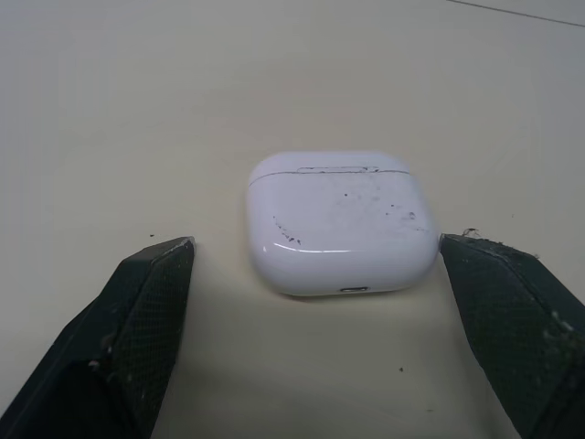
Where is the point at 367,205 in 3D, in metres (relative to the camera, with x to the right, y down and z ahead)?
(0.020, -0.003, 0.096)

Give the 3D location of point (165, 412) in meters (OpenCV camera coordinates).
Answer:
(-0.029, 0.044, 0.080)

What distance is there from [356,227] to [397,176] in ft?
0.075

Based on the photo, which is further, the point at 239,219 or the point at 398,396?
the point at 239,219

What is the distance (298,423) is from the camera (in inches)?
3.20

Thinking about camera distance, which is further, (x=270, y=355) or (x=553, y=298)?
(x=270, y=355)

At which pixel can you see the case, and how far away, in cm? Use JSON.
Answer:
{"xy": [339, 221], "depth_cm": 9.3}

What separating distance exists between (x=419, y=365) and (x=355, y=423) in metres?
0.021

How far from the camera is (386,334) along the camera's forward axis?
0.307 feet

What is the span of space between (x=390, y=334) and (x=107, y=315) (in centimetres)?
6.7

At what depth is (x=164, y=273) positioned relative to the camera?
3.05 inches

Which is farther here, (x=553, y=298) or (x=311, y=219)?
(x=311, y=219)

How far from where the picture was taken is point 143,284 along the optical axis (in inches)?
2.67

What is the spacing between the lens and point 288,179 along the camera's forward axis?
0.100 metres

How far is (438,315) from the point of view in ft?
0.322

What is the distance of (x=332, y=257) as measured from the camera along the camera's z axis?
8.8cm

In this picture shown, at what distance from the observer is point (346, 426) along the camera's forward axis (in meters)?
0.081

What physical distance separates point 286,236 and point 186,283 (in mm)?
30
